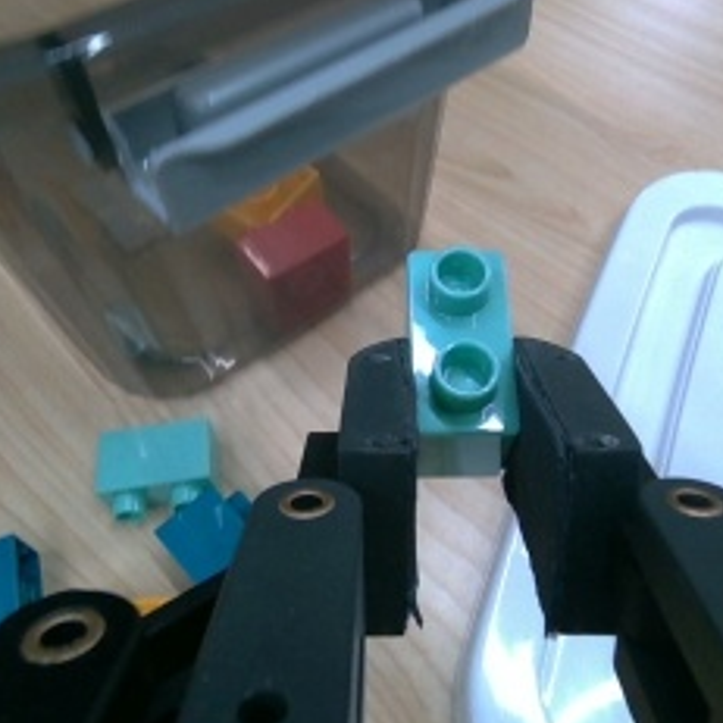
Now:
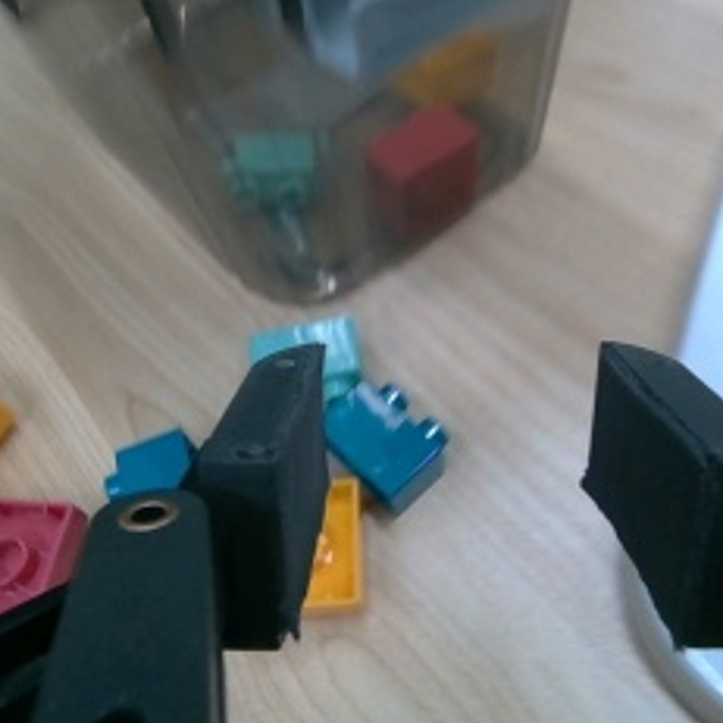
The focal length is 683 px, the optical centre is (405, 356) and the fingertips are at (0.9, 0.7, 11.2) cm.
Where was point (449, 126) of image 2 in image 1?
[320, 226]
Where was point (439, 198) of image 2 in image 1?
[313, 292]
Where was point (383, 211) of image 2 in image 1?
[254, 303]
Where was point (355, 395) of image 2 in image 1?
[202, 504]
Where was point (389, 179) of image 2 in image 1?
[259, 274]
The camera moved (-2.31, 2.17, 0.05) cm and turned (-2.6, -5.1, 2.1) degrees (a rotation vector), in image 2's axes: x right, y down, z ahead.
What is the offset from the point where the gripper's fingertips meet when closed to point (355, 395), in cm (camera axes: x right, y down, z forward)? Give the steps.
In image 1: (202, 504)
Lens distortion: small
Corrected for the turn = (202, 504) rotated by (2.6, 5.1, -2.1) degrees = (273, 475)
Shift in x = 273 - 355 = -82 px
Pixels from centre = 273 - 405 = -132 px
Depth = (focal length * move right - pixels from centre * move ahead) / shift = (683 * (-2.31) - (-132) * 0.05) / (-82) = (-1577.73 - (-6.6)) / (-82) = -1571.13 / (-82) = 19.2 cm
Right of the camera = (x - centre x) * depth / focal length = (355 - 405) * 19.2 / 683 = -1.4 cm
Down from the camera = (y - centre y) * depth / focal length = (395 - 356) * 19.2 / 683 = 1.1 cm
From the fingertips = (right, down, depth) - fingertips = (-1.4, 1.1, 19.2) - (0.9, 0.7, 11.2) = (-2.3, 0.4, 8.0) cm
Is that point where the fingertips would close? no
